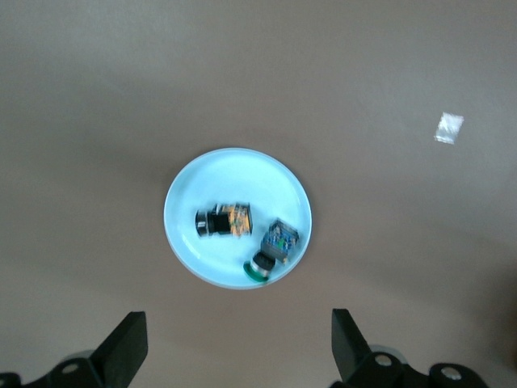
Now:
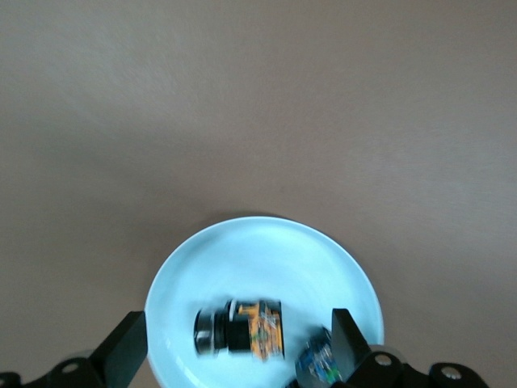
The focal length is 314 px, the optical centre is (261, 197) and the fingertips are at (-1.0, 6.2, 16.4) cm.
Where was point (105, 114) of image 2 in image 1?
[123, 85]
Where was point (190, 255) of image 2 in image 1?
[189, 176]
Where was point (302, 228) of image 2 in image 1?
[261, 156]
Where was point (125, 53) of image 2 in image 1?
[133, 42]
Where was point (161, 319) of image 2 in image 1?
[174, 219]
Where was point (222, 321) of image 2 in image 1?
[212, 215]
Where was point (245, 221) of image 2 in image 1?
[223, 152]
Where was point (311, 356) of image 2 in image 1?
[268, 233]
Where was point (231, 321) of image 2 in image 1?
[217, 215]
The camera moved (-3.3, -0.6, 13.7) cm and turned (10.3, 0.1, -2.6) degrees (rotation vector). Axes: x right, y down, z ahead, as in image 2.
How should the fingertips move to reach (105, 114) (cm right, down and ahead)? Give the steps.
In image 1: (123, 85)
Lens distortion: small
Corrected for the turn = (123, 85) rotated by (-10.3, -0.1, 2.6) degrees = (133, 140)
Disparity in x = 133 - 105 = 28 px
Pixels from centre = 133 - 261 = -128 px
Depth = (focal length * move right - pixels from centre * move ahead) / disparity = (314 * (-3.3) - (-128) * 13.7) / 28 = (-1036.2 - (-1753.6)) / 28 = 717.4 / 28 = 25.6 cm
Right of the camera = (x - centre x) * depth / focal length = (105 - 261) * 25.6 / 314 = -12.7 cm
Down from the camera = (y - centre y) * depth / focal length = (114 - 197) * 25.6 / 314 = -6.8 cm
Offset = (right, down, depth) - fingertips = (-12.7, -6.8, 25.6) - (-1.0, 6.2, 16.4) = (-11.7, -13.0, 9.2) cm
Would closing now pinch that exact spot? no
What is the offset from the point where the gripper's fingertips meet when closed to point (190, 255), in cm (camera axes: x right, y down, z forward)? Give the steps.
In image 1: (189, 176)
Lens distortion: small
Corrected for the turn = (189, 176) rotated by (-10.3, -0.1, 2.6) degrees = (188, 229)
Disparity in y = 229 - 255 = -26 px
Pixels from centre = 229 - 197 = 32 px
Depth = (focal length * move down - pixels from centre * move ahead) / disparity = (314 * (-0.6) - 32 * 13.7) / (-26) = (-188.4 - 438.4) / (-26) = -626.8 / (-26) = 24.1 cm
Right of the camera = (x - centre x) * depth / focal length = (190 - 261) * 24.1 / 314 = -5.4 cm
Down from the camera = (y - centre y) * depth / focal length = (255 - 197) * 24.1 / 314 = 4.5 cm
Offset = (right, down, depth) - fingertips = (-5.4, 4.5, 24.1) - (-1.0, 6.2, 16.4) = (-4.4, -1.7, 7.7) cm
Would closing now pinch that exact spot? no
